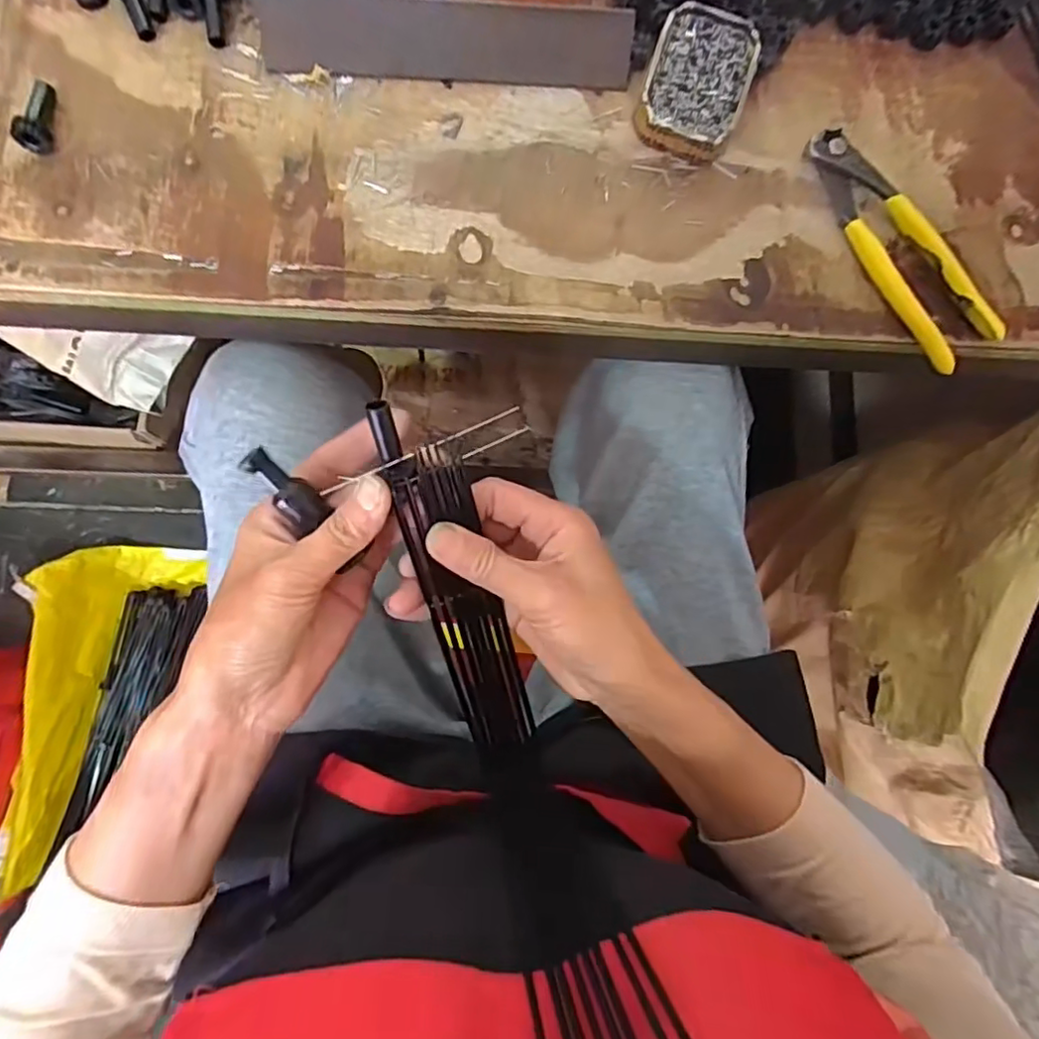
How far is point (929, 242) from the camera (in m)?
0.364
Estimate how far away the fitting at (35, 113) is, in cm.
33.8
